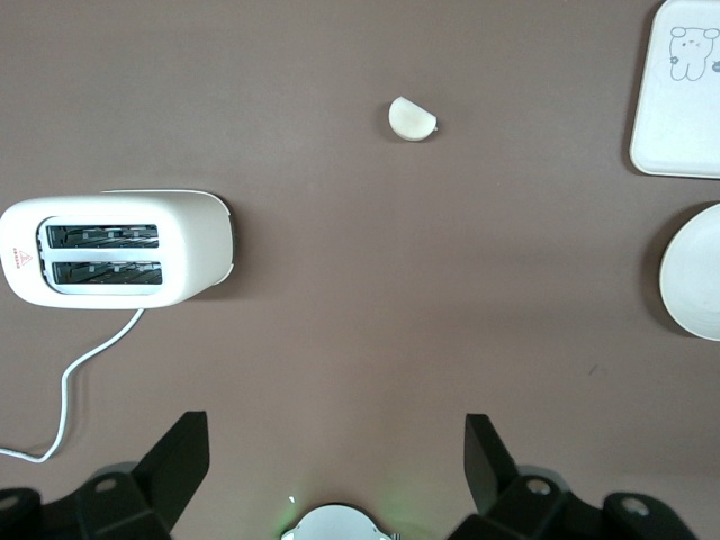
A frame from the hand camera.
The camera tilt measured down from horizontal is 79 degrees.
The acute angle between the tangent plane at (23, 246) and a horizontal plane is 6 degrees.
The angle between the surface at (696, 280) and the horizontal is 3 degrees.
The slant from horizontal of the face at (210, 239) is 89 degrees.
